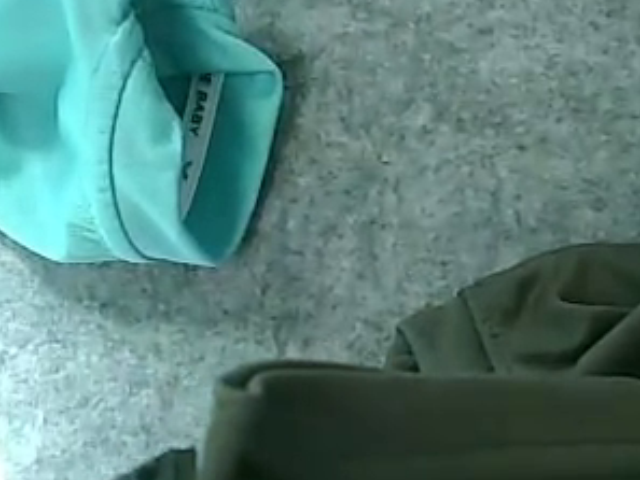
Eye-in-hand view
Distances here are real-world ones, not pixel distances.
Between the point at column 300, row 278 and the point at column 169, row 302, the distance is 4 centimetres.
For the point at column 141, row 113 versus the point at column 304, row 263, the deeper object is the point at column 304, row 263.
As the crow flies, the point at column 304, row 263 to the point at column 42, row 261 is 8 centimetres.
